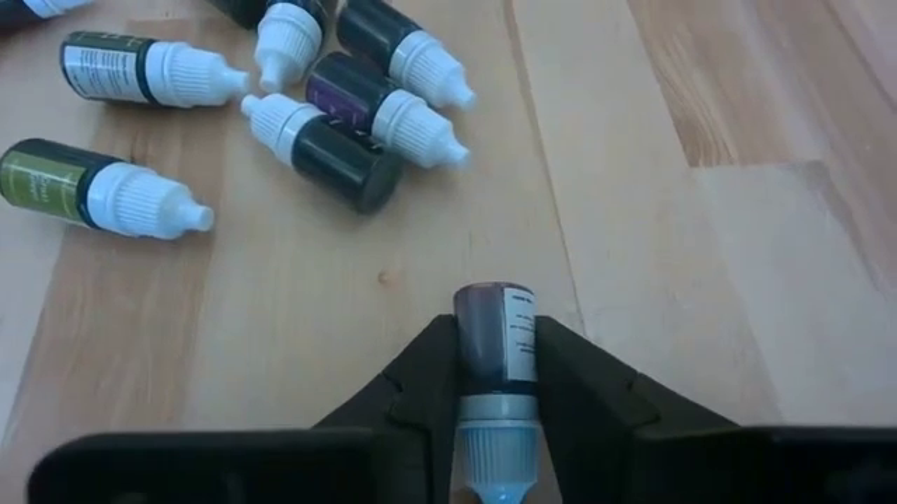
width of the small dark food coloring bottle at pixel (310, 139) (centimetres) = 1.6
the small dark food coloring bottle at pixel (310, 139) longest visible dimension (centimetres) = 4.9
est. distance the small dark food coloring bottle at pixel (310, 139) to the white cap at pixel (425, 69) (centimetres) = 3.9
